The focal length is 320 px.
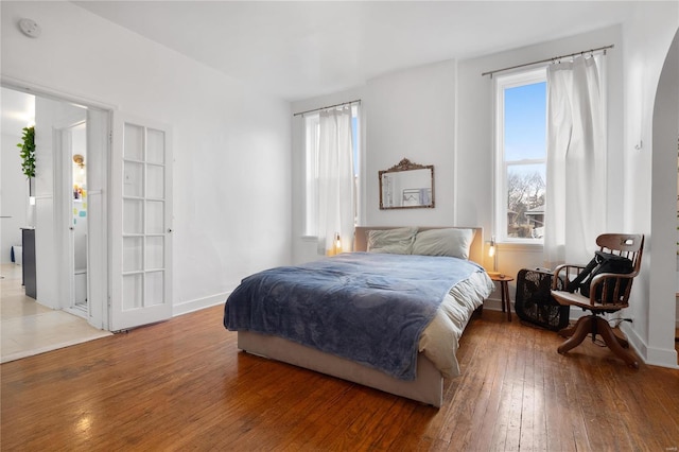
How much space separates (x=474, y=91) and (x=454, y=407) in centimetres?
357

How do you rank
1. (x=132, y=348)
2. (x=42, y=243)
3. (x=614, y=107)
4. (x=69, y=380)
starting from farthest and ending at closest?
1. (x=42, y=243)
2. (x=614, y=107)
3. (x=132, y=348)
4. (x=69, y=380)

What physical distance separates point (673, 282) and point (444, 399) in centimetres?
193

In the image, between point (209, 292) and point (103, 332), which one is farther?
point (209, 292)

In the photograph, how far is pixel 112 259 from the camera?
308cm

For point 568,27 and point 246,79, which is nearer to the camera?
point 568,27

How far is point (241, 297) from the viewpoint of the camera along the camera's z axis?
254cm

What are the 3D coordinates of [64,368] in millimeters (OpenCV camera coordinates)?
(-1990, 1031, 2316)

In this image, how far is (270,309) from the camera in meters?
2.36

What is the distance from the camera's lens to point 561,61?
3490mm

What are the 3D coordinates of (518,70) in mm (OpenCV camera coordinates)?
(2053, -1785, 3682)

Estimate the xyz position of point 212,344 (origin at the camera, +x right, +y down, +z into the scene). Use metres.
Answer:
(-1.11, 1.03, 2.80)

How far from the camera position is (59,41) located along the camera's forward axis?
273 centimetres

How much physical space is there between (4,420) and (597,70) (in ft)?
17.7

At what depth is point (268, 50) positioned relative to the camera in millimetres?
3697

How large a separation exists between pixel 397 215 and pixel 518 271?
1.59 m

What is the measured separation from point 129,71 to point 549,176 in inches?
177

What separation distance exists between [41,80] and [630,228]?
205 inches

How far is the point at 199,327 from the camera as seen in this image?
3.26m

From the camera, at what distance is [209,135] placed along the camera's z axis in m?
4.09

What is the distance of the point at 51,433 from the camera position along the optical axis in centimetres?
160

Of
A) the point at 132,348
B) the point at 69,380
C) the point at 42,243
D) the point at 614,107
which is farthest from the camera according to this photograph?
the point at 42,243

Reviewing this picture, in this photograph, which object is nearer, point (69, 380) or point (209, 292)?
point (69, 380)
